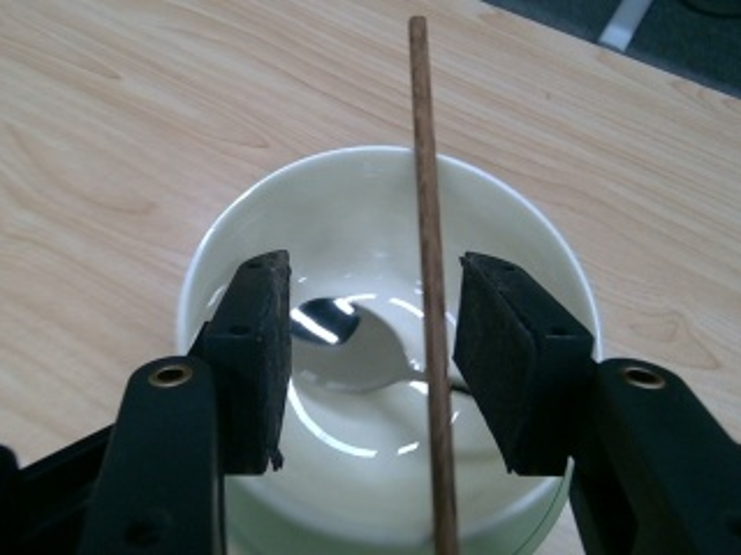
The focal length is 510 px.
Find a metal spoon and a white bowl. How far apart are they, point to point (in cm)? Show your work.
Metal spoon: pixel (348, 352), depth ≈ 18.9 cm
White bowl: pixel (329, 211), depth ≈ 18.6 cm
Gap in the image plane ≈ 5.3 cm
Depth gap = 18.9 − 18.6 = 0.3 cm
Total distance = √(gap in the image plane² + depth gap²) = √(5.3² + 0.3²) = 5.3 cm
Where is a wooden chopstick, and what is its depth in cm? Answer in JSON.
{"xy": [429, 213], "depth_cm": 17.2}
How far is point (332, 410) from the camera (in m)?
0.18
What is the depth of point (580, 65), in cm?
29.9
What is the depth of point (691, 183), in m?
0.26
